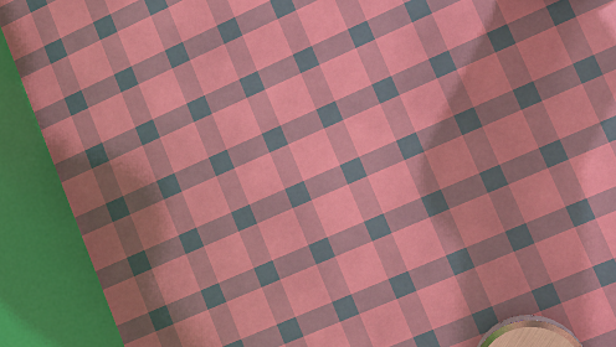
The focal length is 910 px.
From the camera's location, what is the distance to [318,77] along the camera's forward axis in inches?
27.85

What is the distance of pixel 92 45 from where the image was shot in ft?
2.44

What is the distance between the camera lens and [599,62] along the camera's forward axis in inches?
26.29

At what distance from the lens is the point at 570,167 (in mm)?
671

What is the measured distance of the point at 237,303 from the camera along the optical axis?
718 millimetres
